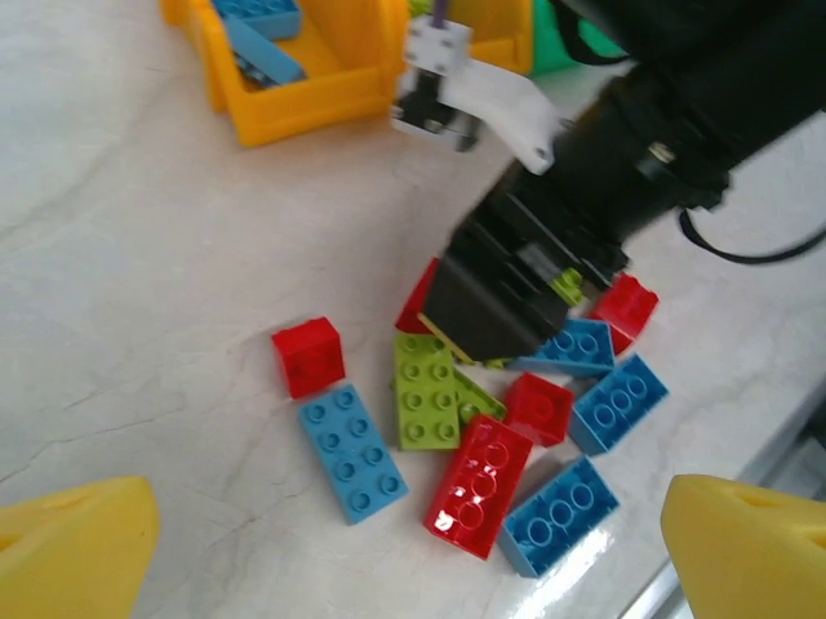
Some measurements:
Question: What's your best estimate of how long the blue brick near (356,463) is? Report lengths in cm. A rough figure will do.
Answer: 6 centimeters.

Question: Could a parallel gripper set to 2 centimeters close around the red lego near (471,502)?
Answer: Nope.

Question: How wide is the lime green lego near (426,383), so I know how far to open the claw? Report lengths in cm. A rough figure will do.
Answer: 3 centimeters.

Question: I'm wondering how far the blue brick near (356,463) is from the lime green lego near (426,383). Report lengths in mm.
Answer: 55 millimeters.

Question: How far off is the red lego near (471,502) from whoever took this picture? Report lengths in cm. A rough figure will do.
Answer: 25 centimeters.

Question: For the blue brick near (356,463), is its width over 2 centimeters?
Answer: Yep.

